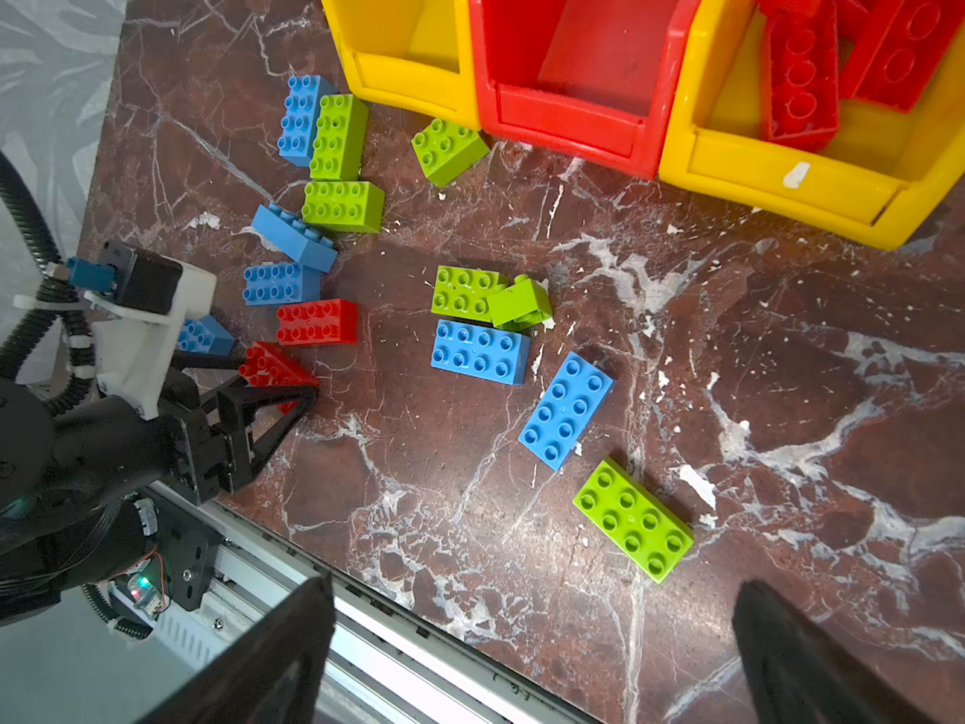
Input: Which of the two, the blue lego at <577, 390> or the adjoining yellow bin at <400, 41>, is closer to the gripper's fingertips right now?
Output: blue lego
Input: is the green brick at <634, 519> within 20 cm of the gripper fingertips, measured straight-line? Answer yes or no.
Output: Yes
